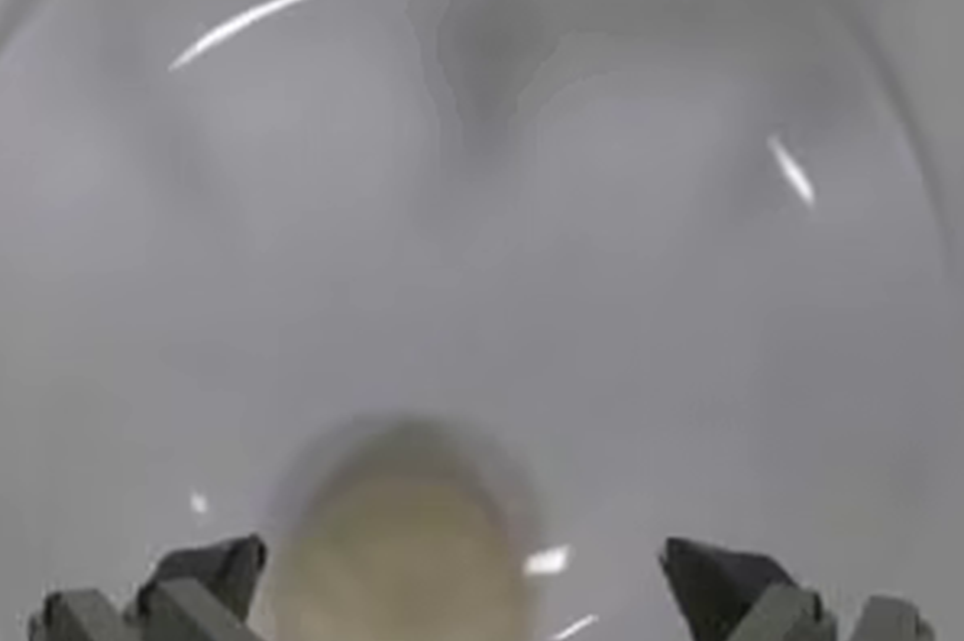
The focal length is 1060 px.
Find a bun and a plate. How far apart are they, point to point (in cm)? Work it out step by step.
Bun: pixel (405, 548), depth ≈ 34.3 cm
Plate: pixel (21, 199), depth ≈ 31.2 cm
Gap across the image ≈ 15.8 cm
Depth gap = 34.3 - 31.2 = 3.1 cm
Straight-line distance = √(gap across the image² + depth gap²) = √(15.8² + 3.1²) = 16.1 cm
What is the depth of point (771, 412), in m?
0.349
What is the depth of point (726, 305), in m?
0.347
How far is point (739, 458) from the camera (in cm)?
35.0
